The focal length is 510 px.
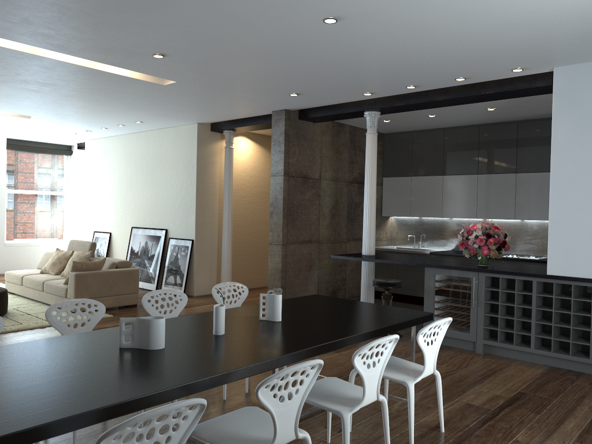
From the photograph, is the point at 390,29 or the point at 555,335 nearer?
the point at 390,29

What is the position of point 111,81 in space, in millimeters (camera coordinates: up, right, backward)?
(1666, -2195, -6094)

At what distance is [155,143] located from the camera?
9650mm

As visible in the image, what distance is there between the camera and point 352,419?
3.73 metres

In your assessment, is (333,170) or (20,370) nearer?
(20,370)

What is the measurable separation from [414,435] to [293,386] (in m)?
1.24

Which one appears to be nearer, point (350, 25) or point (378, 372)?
point (378, 372)

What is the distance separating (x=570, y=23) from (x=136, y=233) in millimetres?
8195

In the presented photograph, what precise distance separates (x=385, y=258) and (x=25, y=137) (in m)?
8.97

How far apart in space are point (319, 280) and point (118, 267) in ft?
10.2

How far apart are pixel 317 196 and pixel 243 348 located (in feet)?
17.6

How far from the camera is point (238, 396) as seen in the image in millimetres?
4129

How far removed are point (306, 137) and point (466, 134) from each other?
107 inches

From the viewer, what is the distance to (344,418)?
272cm

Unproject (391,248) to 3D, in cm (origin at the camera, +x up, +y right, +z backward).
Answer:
(-48, 175, -940)

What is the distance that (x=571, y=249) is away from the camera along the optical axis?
4.98 m

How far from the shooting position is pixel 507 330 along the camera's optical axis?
214 inches

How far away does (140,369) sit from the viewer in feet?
8.01

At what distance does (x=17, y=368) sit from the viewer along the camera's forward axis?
2404 millimetres

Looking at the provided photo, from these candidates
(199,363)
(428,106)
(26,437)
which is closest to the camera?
(26,437)

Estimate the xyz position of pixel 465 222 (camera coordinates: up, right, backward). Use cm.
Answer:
(-1, 291, -882)

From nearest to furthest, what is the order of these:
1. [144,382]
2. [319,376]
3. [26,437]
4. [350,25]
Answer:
[26,437]
[144,382]
[350,25]
[319,376]

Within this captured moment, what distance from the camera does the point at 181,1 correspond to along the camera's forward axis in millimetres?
3697
